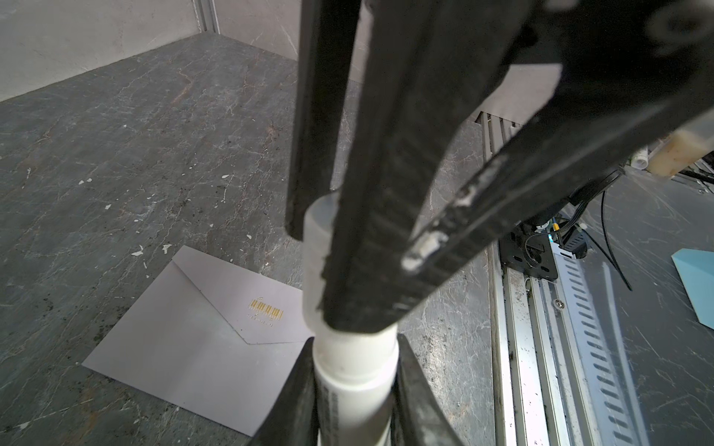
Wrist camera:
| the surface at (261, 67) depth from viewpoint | 55.0 cm |
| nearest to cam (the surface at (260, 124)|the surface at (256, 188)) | the surface at (256, 188) |
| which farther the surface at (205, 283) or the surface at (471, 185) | the surface at (205, 283) |
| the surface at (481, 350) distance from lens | 25.3 cm |
